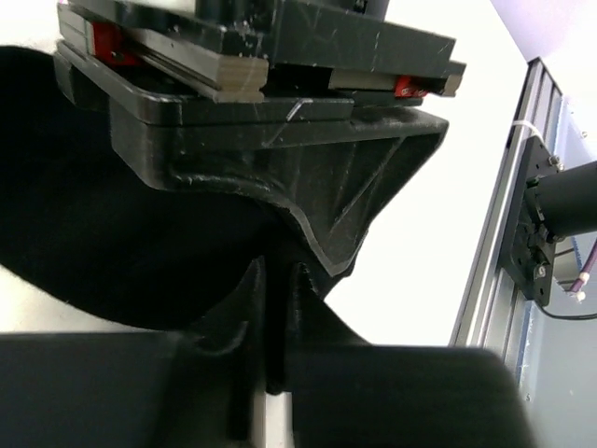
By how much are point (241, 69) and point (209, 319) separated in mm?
57

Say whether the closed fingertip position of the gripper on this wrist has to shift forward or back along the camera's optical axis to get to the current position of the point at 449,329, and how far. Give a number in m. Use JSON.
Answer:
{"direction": "forward", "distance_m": 0.101}

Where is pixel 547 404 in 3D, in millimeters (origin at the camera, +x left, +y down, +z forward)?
(-202, 144, 291)

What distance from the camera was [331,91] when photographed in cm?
8.8

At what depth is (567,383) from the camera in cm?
32.0

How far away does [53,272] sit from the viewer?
0.121 m

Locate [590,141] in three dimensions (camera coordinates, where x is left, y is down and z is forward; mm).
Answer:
(-459, -133, 564)

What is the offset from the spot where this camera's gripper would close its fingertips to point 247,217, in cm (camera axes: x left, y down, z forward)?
(1.6, -2.2, 1.3)

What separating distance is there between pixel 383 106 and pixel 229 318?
0.076 meters

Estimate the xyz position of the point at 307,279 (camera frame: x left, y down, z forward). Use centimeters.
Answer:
(-0.3, 1.8, 12.1)

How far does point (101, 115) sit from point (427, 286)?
0.213m

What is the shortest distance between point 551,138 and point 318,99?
0.512 m

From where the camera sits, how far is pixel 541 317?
1.054 feet

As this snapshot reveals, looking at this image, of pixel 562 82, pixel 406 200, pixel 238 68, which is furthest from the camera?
pixel 562 82

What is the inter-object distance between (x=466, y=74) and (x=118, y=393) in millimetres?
425

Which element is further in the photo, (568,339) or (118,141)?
(568,339)

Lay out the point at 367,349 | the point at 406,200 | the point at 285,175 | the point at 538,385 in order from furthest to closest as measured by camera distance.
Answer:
the point at 538,385 > the point at 406,200 > the point at 285,175 > the point at 367,349

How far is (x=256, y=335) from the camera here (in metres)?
0.079

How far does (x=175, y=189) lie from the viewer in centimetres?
6.6

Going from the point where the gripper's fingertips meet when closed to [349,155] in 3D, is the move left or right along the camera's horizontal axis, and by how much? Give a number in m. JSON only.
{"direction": "right", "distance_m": 0.023}

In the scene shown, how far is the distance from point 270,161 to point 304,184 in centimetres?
2.0

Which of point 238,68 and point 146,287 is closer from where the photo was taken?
point 238,68

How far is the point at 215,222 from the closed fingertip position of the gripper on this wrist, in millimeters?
35

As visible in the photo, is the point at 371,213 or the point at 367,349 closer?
the point at 367,349

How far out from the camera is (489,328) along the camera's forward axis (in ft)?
0.905

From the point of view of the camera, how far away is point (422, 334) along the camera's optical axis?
0.232 metres

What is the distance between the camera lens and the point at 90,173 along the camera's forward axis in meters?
0.133
